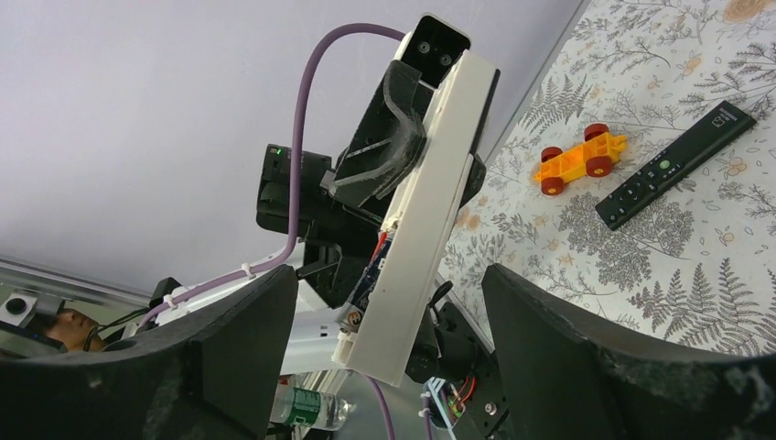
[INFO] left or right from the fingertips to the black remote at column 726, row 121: Right.
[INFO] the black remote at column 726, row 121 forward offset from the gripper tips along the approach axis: 22.0 centimeters.
